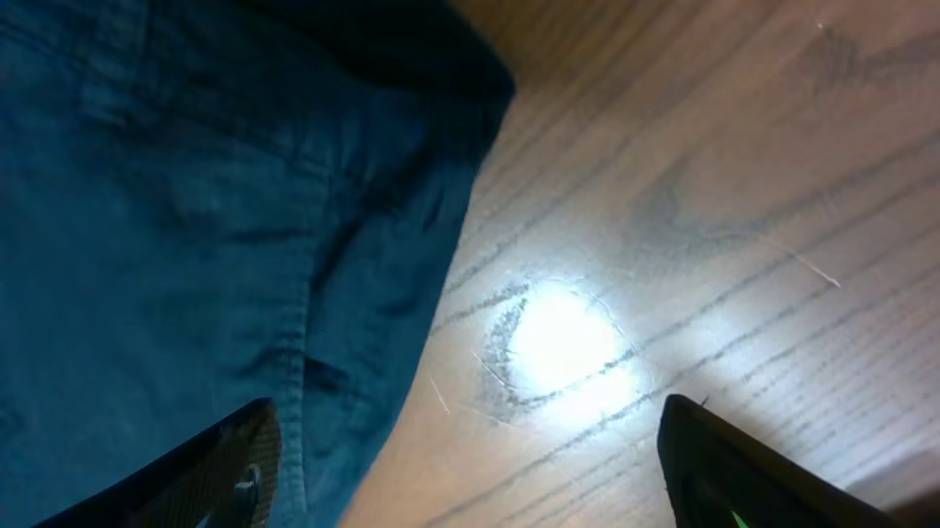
**Question:** Required end-effector translation to the navy garment @ [246, 138] in centimeters? Leave out the unit. Use signs: + is right and down and forward.
**Answer:** -7.9, -4.1, 10.1

